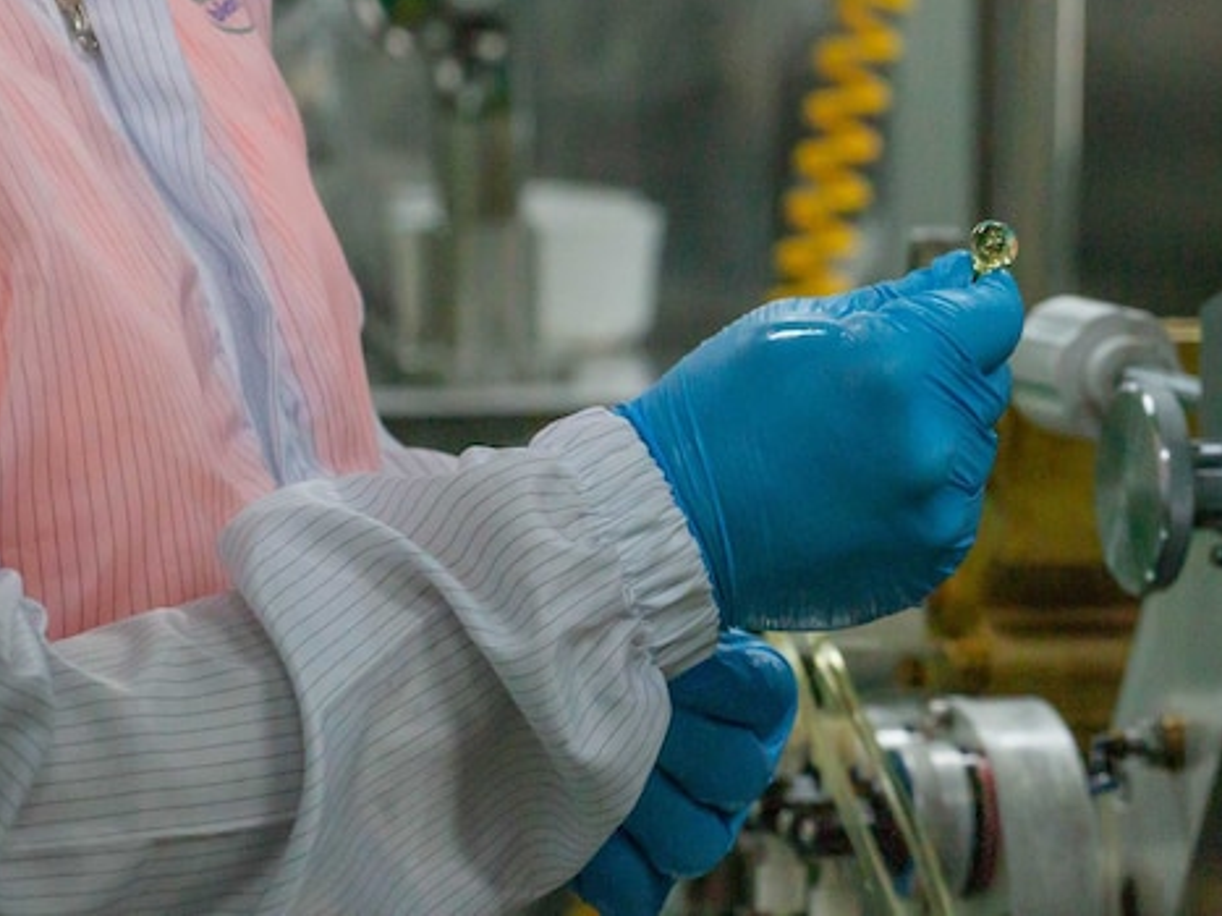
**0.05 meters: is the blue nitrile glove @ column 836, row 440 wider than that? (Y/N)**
Y.

